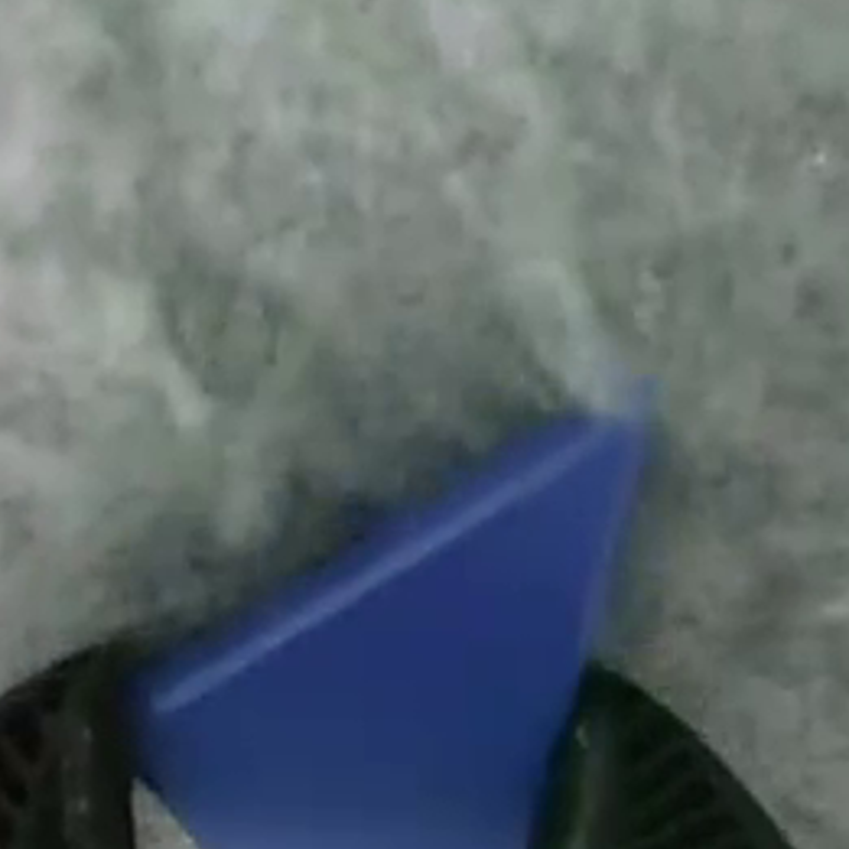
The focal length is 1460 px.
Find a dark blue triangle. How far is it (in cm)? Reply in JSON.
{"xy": [391, 736], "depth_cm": 11.0}
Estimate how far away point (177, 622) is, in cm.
11.5
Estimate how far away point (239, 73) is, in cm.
10.4
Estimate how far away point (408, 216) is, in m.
0.11
